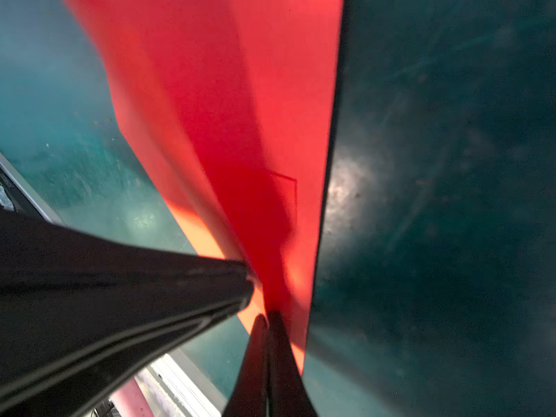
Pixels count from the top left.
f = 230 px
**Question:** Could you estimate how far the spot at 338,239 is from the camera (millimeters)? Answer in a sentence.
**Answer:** Its depth is about 68 mm.

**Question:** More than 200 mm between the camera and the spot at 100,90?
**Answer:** No

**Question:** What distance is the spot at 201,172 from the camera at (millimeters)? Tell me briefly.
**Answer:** Somewhere near 84 mm.

